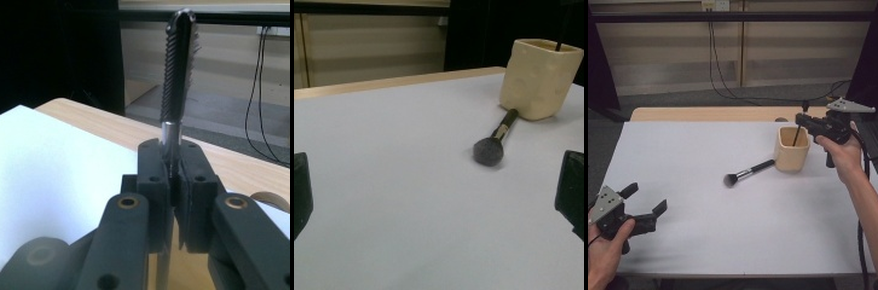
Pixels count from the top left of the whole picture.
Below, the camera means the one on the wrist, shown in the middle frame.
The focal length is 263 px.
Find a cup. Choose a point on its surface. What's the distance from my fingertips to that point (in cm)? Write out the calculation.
Where the fingertips would meet: pixel (430, 162), depth ≈ 11.4 cm
Cup: pixel (542, 77), depth ≈ 37.4 cm
Ahead = object depth - fingertip depth = 37.4 - 11.4 = 26.0 cm
Right of the fingertips ≈ 18.3 cm
Down from the fingertips ≈ -10.4 cm
Total distance = sqrt(ahead^2 + right^2 + down^2) = sqrt(26.0^2 + 18.3^2 + (-10.4)^2) = 33.5 cm
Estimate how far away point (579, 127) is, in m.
0.41
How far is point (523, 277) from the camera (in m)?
0.19
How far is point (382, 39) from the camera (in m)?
1.61
